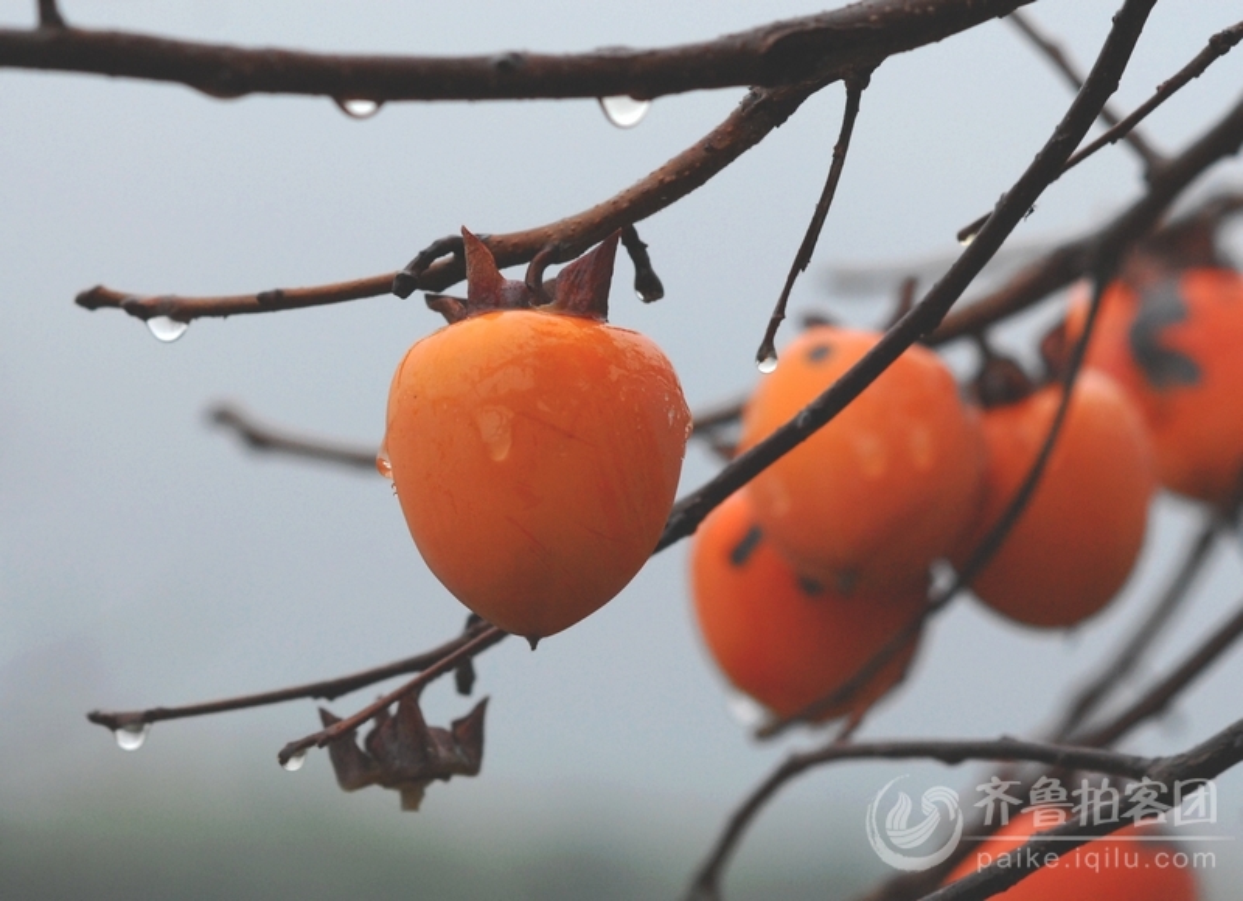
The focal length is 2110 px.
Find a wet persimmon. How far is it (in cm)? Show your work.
Position in the image: (535, 448)
Opposite edges: (532, 637), (566, 267)
Size in the image = sqrt((566 - 532)^2 + (637 - 267)^2) = 372 px
Physical size ≈ 6.6 cm
Distance from the camera = focal length * physical size / size in the image = 2110 * 6.6 / 372 = 37.4 cm
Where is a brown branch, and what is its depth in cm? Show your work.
Position in the image: (295, 690)
Opposite edges: (90, 721), (491, 628)
Size in the image = sqrt((491 - 90)^2 + (721 - 628)^2) = 412 px
Physical size ≈ 8.3 cm
Distance from the camera = focal length * physical size / size in the image = 2110 * 8.3 / 412 = 42.5 cm
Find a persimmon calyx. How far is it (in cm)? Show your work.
Position in the image: (519, 295)
Opposite edges: (428, 295), (611, 280)
Size in the image = sqrt((611 - 428)^2 + (295 - 280)^2) = 184 px
Physical size ≈ 3.4 cm
Distance from the camera = focal length * physical size / size in the image = 2110 * 3.4 / 184 = 39.0 cm
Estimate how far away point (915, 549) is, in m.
0.62
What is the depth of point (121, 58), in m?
0.30
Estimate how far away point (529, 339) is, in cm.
37.2
